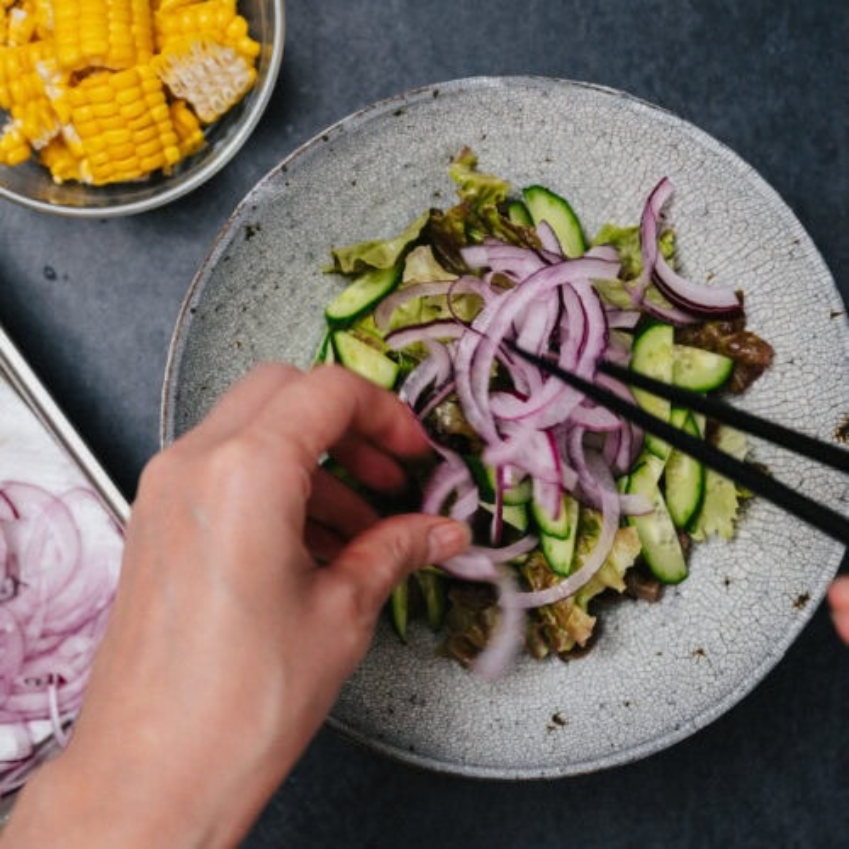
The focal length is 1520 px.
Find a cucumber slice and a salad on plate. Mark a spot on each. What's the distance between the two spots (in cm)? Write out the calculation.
Cucumber slice: at (657, 369), depth ~ 56.5 cm
Salad on plate: at (530, 423), depth ~ 56.0 cm
Gap in the image plane ~ 5.2 cm
Depth gap = 56.5 - 56.0 = 0.5 cm
Straight-line distance = sqrt(gap in the image plane**2 + depth gap**2) = sqrt(5.2**2 + 0.5**2) = 5.2 cm
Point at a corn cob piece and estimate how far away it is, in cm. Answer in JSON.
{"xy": [121, 126], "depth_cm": 59.0}
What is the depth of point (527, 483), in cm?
56.7
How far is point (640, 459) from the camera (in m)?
0.572
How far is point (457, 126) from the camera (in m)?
0.576
